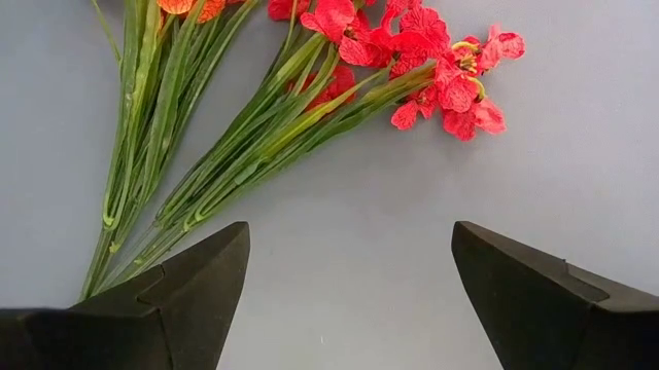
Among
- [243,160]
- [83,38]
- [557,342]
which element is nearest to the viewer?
[557,342]

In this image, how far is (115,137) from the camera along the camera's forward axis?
0.593ft

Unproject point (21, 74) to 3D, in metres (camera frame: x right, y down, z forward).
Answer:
(-0.172, -0.060, 0.185)

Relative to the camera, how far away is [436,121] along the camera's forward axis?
0.173 metres

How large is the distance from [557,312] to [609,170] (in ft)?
0.476

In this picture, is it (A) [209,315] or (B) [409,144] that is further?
(B) [409,144]

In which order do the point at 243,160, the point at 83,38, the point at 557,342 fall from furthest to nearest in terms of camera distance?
1. the point at 83,38
2. the point at 243,160
3. the point at 557,342

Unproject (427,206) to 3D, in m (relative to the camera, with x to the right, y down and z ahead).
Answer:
(0.052, 0.012, 0.174)

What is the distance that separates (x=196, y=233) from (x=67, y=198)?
0.253 ft

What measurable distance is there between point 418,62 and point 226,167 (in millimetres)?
103

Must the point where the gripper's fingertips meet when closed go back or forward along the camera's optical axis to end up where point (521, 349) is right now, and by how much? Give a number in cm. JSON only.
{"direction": "back", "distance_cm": 3.3}

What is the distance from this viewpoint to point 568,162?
0.555 feet

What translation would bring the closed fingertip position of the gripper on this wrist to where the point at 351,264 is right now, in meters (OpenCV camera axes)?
(0.002, 0.025, 0.068)

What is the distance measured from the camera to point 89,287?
182 mm

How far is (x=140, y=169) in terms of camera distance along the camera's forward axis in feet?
0.574

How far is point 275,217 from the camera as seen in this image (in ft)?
0.587

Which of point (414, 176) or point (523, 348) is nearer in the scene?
point (523, 348)

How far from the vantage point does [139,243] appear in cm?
18.0

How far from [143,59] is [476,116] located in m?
0.161

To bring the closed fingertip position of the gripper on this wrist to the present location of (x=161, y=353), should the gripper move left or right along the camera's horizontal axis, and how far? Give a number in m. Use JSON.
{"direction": "left", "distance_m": 0.040}

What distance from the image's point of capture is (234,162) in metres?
0.160

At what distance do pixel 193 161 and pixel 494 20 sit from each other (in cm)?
17.4

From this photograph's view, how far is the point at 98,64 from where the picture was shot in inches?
7.18

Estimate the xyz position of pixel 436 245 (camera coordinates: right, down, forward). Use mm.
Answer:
(56, 33, 174)

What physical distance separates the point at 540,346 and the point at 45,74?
251 millimetres

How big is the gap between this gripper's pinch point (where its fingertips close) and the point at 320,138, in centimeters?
6.8
